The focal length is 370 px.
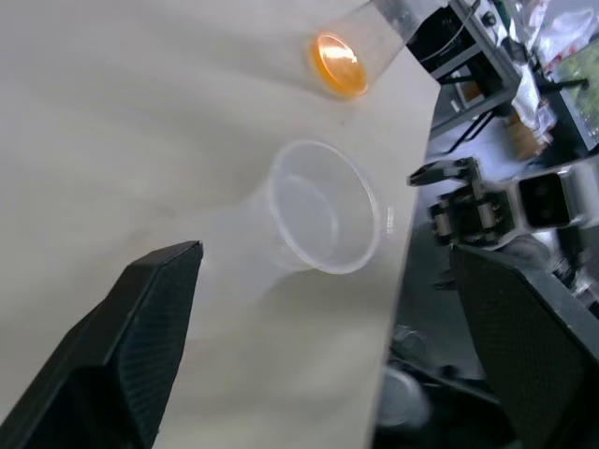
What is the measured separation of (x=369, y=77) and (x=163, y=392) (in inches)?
18.25

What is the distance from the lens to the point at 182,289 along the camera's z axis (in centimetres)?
8.5

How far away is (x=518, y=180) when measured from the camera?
0.922 feet

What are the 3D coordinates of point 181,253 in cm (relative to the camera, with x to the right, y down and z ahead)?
(-2.7, 0.7, 8.6)

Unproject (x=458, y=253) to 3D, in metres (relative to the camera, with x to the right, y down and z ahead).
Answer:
(0.044, 0.008, 0.101)

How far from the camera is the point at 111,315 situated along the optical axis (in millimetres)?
62

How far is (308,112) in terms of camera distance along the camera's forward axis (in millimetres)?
382

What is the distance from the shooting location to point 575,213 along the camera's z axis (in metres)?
0.255

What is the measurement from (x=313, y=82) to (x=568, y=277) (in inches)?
12.77

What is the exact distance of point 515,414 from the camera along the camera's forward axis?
0.073m

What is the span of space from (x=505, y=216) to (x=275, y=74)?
9.85 inches

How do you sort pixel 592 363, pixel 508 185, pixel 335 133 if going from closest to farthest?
pixel 592 363 < pixel 508 185 < pixel 335 133

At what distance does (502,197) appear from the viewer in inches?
11.32

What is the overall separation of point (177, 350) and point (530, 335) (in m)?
0.072

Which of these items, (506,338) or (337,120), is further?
(337,120)

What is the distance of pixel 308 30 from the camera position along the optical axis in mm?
426

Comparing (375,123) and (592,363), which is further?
(375,123)

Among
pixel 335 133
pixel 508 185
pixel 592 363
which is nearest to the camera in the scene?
pixel 592 363

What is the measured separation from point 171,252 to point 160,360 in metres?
0.026

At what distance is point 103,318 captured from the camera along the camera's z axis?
6.2 centimetres

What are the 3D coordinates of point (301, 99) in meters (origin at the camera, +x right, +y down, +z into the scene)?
(0.003, -0.131, 0.383)

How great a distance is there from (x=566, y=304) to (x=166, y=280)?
7.5 centimetres
